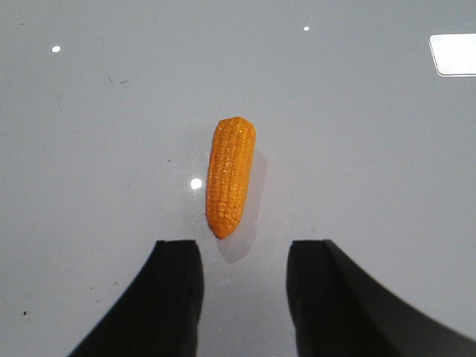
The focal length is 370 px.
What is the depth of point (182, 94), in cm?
48.9
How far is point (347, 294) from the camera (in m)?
0.088
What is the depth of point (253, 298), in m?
0.337
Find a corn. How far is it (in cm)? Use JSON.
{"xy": [235, 134], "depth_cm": 38.7}
